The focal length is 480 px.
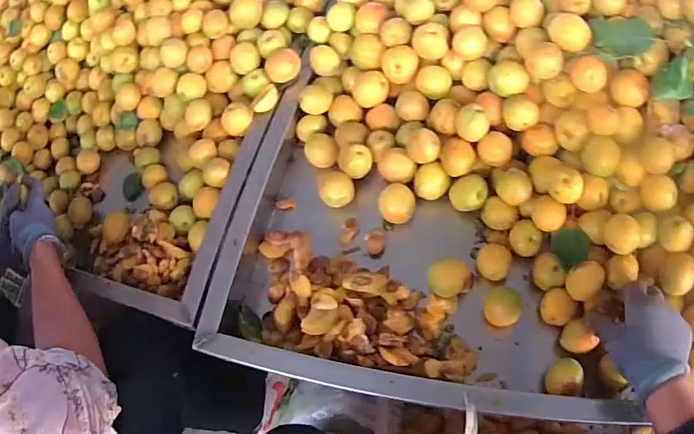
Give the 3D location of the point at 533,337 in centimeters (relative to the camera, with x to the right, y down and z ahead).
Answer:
(21.1, 14.1, 50.5)

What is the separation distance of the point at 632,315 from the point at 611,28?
0.343 meters

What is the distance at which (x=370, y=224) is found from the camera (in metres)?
0.619

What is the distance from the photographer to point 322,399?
85.0cm

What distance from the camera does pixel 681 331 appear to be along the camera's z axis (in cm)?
36.4

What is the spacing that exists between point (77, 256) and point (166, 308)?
8.57 inches

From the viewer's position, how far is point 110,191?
0.703 m

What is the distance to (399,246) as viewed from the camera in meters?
0.594

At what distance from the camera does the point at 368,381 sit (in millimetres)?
466

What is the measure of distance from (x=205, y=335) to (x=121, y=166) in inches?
14.16

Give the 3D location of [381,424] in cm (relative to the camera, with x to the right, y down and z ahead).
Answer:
(3.8, 28.0, 59.9)

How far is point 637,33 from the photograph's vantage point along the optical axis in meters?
0.463

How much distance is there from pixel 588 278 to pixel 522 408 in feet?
0.517

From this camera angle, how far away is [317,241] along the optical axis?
0.630 meters

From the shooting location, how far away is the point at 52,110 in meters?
0.759

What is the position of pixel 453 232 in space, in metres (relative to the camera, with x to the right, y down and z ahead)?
(0.138, 0.020, 0.608)

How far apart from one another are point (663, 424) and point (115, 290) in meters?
0.618
